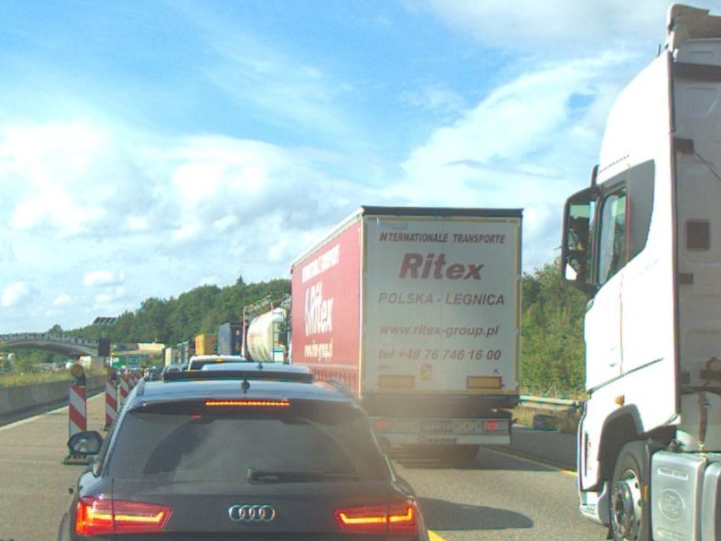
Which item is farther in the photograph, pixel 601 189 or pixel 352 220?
pixel 352 220

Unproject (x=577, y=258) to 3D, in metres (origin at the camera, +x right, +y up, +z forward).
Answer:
(1.78, 0.09, 12.18)

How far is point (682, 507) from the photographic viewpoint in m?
10.1

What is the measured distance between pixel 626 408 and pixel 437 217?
11.7 m

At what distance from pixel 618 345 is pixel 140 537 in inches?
240

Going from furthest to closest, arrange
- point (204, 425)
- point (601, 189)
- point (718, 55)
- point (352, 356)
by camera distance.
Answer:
point (352, 356) → point (601, 189) → point (718, 55) → point (204, 425)

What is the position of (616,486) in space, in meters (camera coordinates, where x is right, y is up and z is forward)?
(2.06, -1.67, 11.85)

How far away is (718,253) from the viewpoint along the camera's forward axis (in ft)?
34.7

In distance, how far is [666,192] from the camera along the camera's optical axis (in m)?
10.6

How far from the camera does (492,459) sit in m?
25.0

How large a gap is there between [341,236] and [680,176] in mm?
16075

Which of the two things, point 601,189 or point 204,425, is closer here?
point 204,425

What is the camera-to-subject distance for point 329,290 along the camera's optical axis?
28.2m

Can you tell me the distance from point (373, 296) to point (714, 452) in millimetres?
12780

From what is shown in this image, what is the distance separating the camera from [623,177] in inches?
467

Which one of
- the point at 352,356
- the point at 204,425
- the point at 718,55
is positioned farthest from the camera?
the point at 352,356

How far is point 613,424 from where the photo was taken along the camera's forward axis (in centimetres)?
1182

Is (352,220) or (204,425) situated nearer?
(204,425)

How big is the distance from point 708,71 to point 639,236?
1.33 meters

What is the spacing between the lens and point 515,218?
23122 millimetres

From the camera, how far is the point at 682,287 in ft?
33.3

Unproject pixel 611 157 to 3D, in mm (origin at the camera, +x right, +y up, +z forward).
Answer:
(2035, 870, 12108)

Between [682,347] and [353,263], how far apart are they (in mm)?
14153
